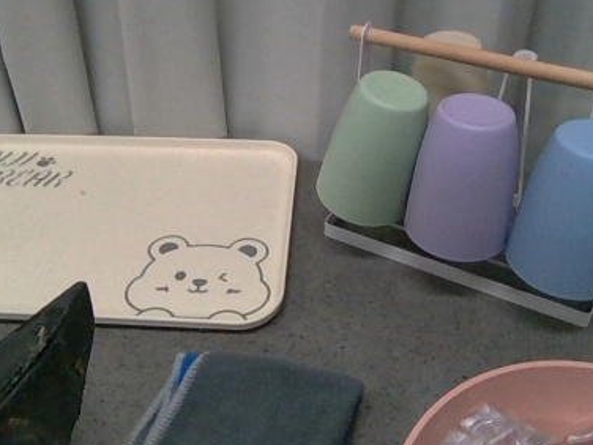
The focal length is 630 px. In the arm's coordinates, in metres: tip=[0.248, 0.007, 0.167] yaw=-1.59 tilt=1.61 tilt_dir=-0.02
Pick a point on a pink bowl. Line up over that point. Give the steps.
Pink bowl: at (429, 442)
Going straight down, the gripper lands: below the picture
Error right in the picture ~ 0.057 m
Error up in the picture ~ 0.132 m
Picture right, in the arm's axes = (cos(yaw), sin(yaw)) = (cos(-1.59), sin(-1.59)) = (-0.019, -1.000)
Picture up, in the arm's axes = (-sin(yaw), cos(yaw)) = (1.000, -0.019)
Move = error right * picture right + error up * picture up = 0.057 * (-0.019, -1.000) + 0.132 * (1.000, -0.019) = (0.131, -0.060) m
New position = tip + move = (0.248, 0.007) + (0.131, -0.060) = (0.379, -0.053) m
Length of the move = sqrt(0.131**2 + (-0.060)**2) = 0.144 m
Lined up to begin with (within 0.02 m)? 0.144 >= 0.02, so no
